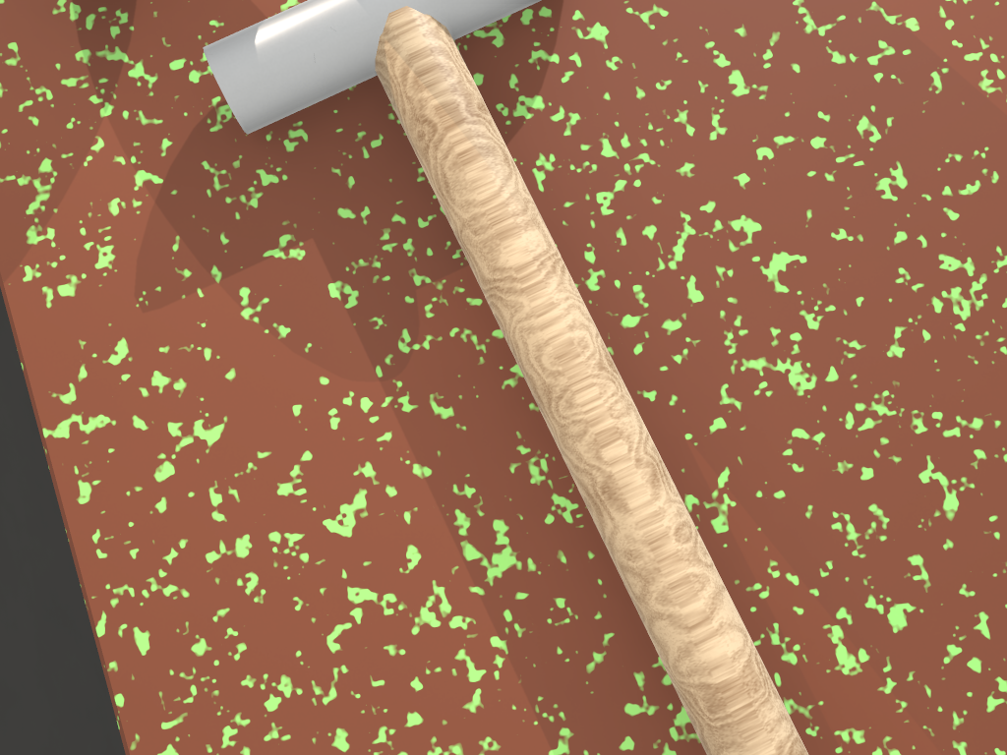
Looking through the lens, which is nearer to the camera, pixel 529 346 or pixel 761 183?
pixel 529 346

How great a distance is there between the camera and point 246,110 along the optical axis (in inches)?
11.40

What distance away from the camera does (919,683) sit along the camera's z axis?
0.289 metres

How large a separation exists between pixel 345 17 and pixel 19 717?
2.561ft

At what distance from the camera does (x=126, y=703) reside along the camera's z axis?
0.289 m

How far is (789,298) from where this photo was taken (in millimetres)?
303

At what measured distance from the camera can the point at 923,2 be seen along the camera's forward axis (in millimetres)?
314

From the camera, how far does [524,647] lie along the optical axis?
0.290m

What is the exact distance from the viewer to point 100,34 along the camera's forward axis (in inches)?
12.35

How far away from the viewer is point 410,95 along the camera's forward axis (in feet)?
0.940

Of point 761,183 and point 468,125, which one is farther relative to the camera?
point 761,183

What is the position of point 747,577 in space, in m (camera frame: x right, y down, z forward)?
(0.071, 0.058, 0.293)

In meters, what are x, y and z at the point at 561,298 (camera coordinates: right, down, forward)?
(0.016, -0.022, 0.278)

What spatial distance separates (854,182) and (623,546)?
0.133 m

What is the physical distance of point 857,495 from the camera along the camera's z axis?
0.295m

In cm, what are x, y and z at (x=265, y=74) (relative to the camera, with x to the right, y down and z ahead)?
(-6.8, -8.6, 28.6)

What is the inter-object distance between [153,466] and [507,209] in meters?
0.128

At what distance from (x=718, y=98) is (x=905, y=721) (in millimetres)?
191

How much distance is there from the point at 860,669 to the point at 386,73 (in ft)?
0.719

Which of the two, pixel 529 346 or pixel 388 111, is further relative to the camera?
pixel 388 111

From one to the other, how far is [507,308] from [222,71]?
10.5 cm
